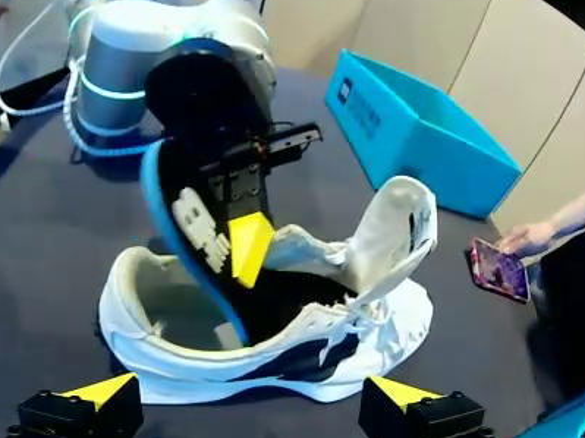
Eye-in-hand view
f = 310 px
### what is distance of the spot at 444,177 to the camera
Depth: 18.8in.

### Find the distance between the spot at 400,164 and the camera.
17.8in from the camera.

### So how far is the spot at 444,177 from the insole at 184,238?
roughly 18.5in

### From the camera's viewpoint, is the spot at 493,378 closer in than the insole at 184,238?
No.

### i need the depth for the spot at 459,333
Roughly 13.0in from the viewpoint.

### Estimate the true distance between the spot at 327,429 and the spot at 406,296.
approx 5.3in

